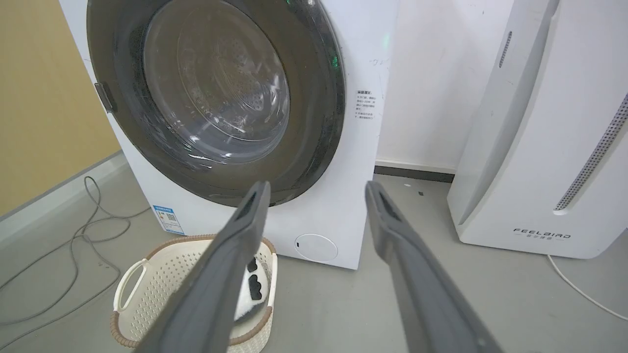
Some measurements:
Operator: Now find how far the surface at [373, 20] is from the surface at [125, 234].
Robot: 0.953 metres
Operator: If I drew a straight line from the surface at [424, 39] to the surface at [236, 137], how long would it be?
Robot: 0.662 metres
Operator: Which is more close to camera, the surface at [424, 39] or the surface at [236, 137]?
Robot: The surface at [236, 137]
